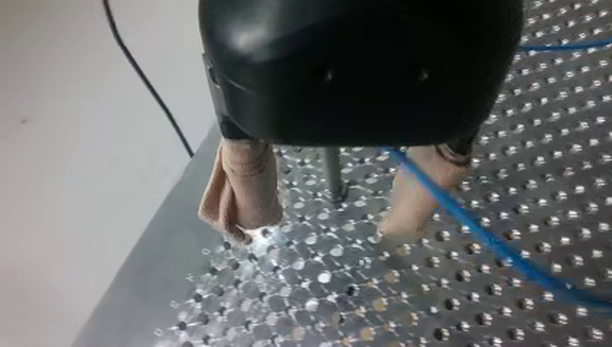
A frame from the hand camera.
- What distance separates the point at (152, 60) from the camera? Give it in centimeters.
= 122.7
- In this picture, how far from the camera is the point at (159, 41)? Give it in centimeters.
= 125.0
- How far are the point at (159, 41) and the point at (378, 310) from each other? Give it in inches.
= 46.6
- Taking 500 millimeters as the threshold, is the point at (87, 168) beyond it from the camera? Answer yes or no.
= Yes
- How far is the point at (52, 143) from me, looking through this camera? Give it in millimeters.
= 1178
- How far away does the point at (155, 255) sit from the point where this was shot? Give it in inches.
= 12.3
